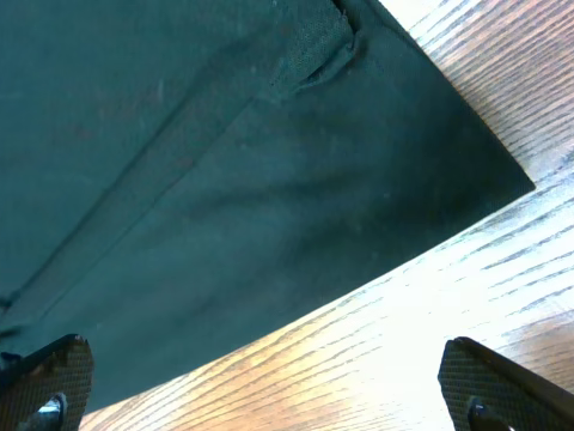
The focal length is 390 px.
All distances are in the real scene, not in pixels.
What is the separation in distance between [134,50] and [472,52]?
0.163m

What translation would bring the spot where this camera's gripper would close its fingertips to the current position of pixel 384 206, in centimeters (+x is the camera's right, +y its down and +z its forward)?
(5.5, -3.9, 10.7)

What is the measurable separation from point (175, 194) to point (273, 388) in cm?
16.5

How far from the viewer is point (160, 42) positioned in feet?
0.638

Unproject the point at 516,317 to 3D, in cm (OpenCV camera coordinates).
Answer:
(12.1, 5.4, 21.1)

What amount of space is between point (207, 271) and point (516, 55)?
0.197 m

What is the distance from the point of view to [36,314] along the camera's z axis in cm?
31.4

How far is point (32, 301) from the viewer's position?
0.309m

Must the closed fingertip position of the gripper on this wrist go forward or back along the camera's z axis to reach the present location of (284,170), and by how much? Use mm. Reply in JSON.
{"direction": "forward", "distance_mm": 111}

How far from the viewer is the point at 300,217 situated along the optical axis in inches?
8.53

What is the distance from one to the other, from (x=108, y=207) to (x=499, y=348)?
251 millimetres

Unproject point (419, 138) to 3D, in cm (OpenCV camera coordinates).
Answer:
(6.1, -3.6, 18.4)

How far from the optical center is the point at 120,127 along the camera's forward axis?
223 mm

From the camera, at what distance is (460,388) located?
3.51 inches

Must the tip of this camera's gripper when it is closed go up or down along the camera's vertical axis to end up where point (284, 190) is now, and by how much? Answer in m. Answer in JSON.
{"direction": "up", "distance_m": 0.048}

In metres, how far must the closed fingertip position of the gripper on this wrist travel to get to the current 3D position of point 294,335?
0.173

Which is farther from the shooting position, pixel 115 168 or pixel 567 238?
pixel 115 168

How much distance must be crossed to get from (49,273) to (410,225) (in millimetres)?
267

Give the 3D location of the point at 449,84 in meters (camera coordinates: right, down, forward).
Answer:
(0.070, -0.057, 0.171)

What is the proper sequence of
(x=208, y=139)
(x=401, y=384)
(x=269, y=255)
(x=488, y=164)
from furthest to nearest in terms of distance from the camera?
(x=401, y=384) → (x=269, y=255) → (x=208, y=139) → (x=488, y=164)

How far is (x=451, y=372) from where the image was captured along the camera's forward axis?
0.094 meters

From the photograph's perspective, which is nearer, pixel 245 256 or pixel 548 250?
pixel 548 250

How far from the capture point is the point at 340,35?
0.170m

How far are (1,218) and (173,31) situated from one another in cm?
20.6

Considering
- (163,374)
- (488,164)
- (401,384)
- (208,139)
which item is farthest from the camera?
(163,374)

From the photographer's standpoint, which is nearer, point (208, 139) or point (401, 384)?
point (208, 139)

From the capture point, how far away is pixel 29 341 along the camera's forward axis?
33.2 cm
